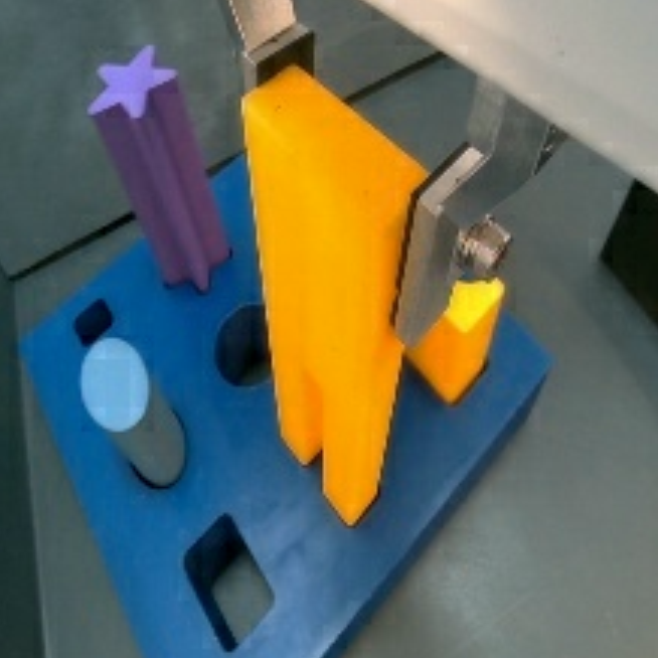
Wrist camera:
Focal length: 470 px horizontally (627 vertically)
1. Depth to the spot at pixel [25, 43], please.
35.7 cm
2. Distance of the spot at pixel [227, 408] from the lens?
26.2 cm
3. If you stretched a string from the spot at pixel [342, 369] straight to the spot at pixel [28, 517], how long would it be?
25.7 cm
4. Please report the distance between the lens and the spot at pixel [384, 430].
18.7 cm
